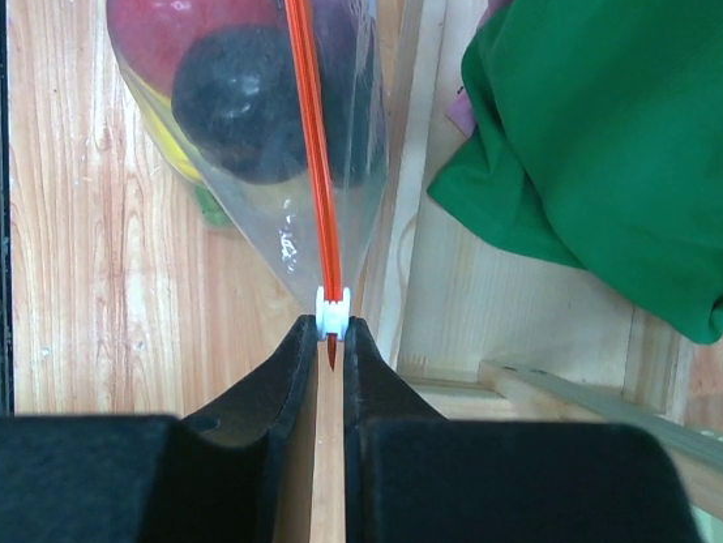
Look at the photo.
Measured in 3D, the distance from the white slider at pixel column 332, row 300 to the green garment at pixel column 594, row 124 is 17.0 cm.
The white slider at pixel column 332, row 300 lies at roughly 13.9 cm from the camera.
The z-distance from the camera to the green garment at pixel column 594, row 124 is 23.6 cm.
The spot at pixel column 142, row 12 is at a depth of 20.0 cm.
